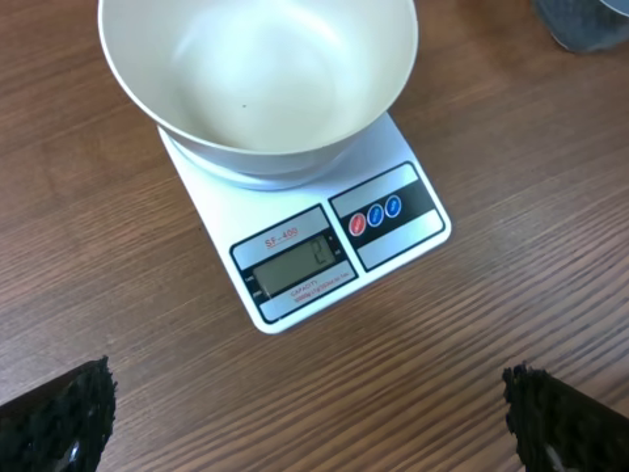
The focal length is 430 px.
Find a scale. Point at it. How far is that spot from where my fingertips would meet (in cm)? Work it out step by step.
Where the fingertips would meet: at (317, 387), depth ≈ 9.5 cm
Scale: at (315, 236), depth ≈ 27.9 cm
Ahead = object depth − fingertip depth = 27.9 − 9.5 = 18.4 cm
Right of the fingertips ≈ -0.3 cm
Down from the fingertips ≈ -3.4 cm
Total distance = √(ahead² + right² + down²) = √(18.4² + (-0.3)² + (-3.4)²) = 18.7 cm
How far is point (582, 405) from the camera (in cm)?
7.7
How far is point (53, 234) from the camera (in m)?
0.279
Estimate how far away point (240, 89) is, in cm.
28.2
